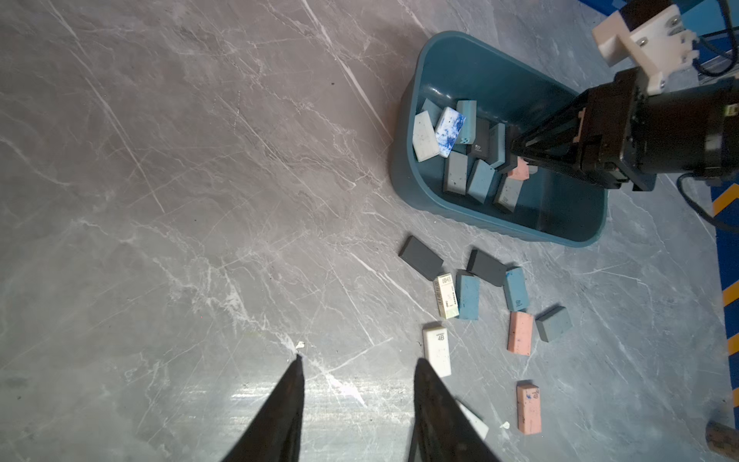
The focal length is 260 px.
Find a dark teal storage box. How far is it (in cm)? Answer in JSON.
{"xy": [463, 69], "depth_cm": 27.7}
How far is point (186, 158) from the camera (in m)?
0.224
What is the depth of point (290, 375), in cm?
8.4
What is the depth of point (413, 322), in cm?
27.0
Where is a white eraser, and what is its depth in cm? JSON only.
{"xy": [435, 335], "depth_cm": 26.5}
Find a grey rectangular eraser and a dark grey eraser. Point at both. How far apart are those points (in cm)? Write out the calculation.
Grey rectangular eraser: at (552, 323), depth ≈ 31.4 cm
Dark grey eraser: at (417, 254), depth ≈ 26.9 cm
Offset in the image plane ≈ 19.4 cm
Depth offset = 31.4 - 26.9 = 4.5 cm
Total distance = √(offset in the image plane² + depth offset²) = √(19.4² + 4.5²) = 19.9 cm
